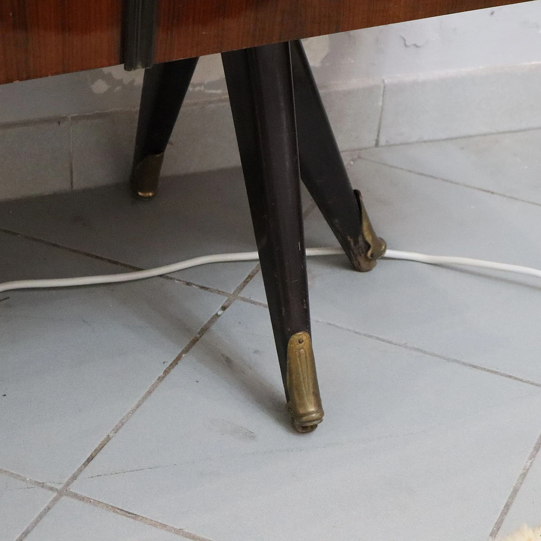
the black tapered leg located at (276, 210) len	29.0 centimeters
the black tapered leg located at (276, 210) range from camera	87.3 centimeters
